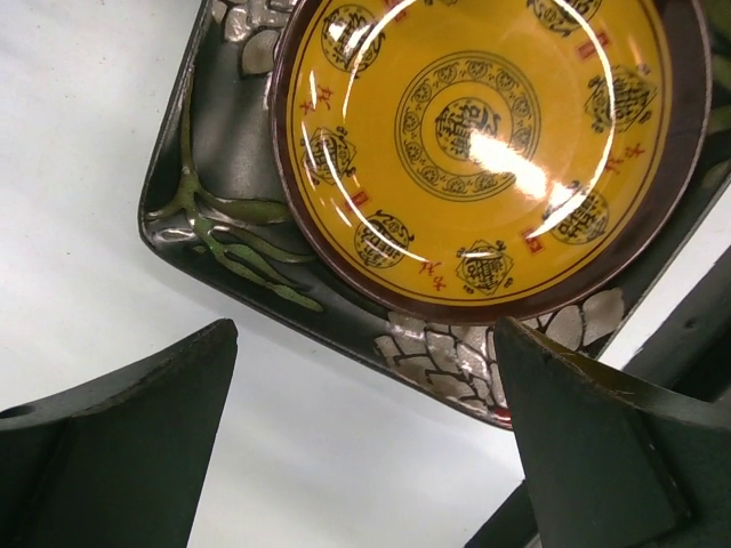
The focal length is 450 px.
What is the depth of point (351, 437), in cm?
23.2
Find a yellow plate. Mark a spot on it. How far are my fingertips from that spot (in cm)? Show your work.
Where the fingertips would meet: pixel (363, 330), depth ~ 14.9 cm
Yellow plate: pixel (483, 154), depth ~ 17.6 cm
Ahead = object depth - fingertip depth = 17.6 - 14.9 = 2.7 cm
Right of the fingertips ~ 4.7 cm
Down from the fingertips ~ -6.6 cm
Straight-line distance = sqrt(ahead**2 + right**2 + down**2) = sqrt(2.7**2 + 4.7**2 + (-6.6)**2) = 8.5 cm
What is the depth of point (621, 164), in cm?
16.8
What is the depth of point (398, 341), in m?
0.194
